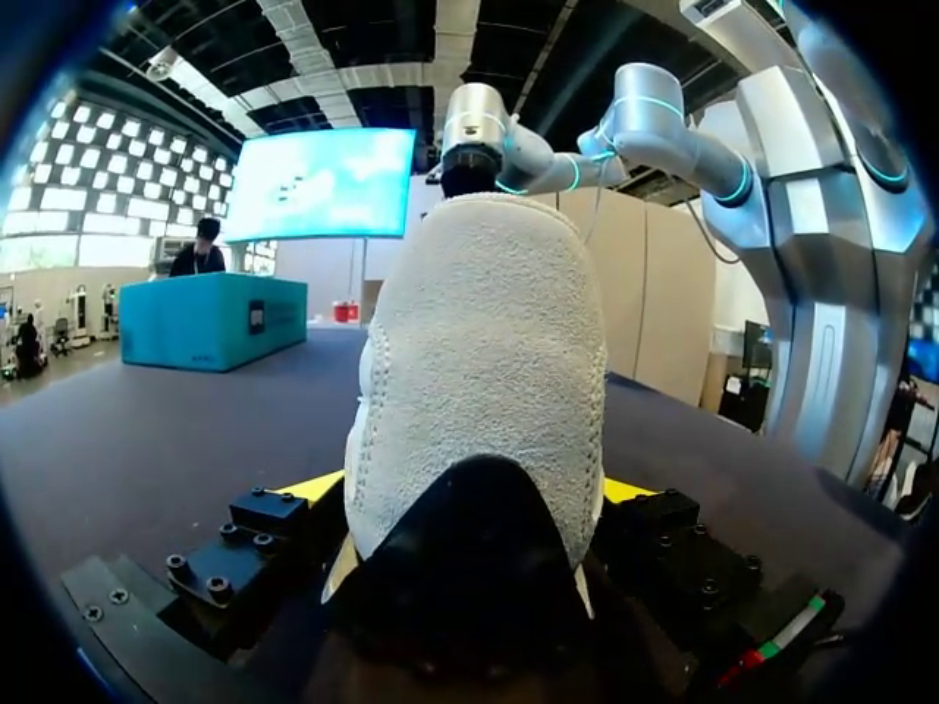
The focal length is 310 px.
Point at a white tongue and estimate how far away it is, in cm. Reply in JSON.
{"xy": [484, 355], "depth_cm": 5.5}
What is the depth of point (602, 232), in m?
2.097
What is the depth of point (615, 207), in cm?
205.5
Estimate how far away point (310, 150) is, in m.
1.227
